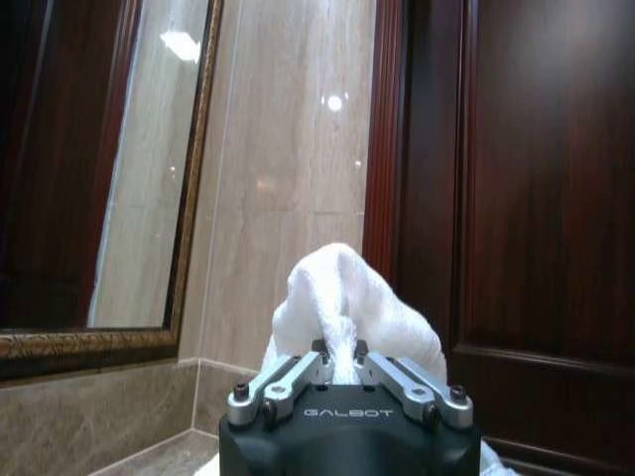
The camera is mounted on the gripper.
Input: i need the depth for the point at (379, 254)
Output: 67.2 cm.
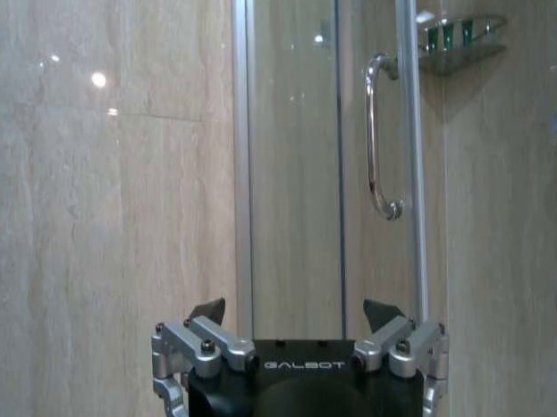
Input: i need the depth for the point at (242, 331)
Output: 72.5 cm.
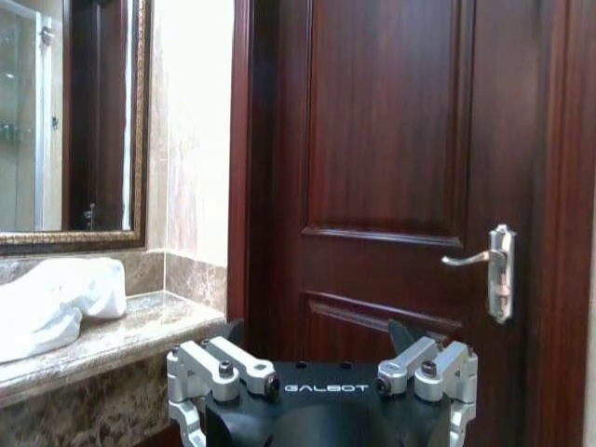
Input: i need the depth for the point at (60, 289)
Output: 70.2 cm.
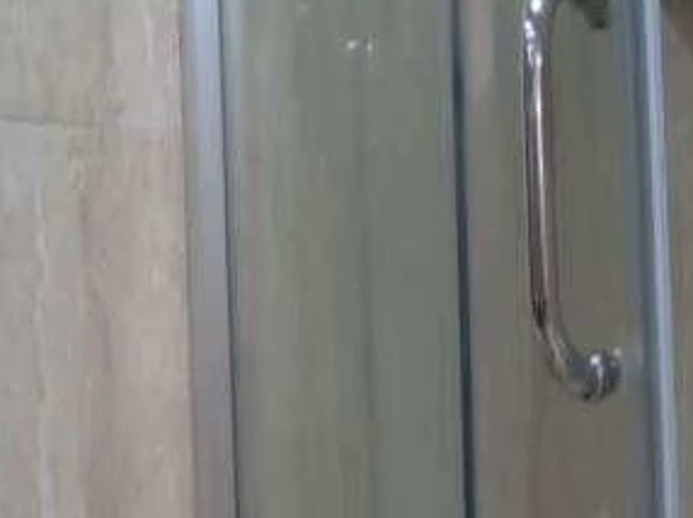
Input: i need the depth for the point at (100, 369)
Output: 71.8 cm.
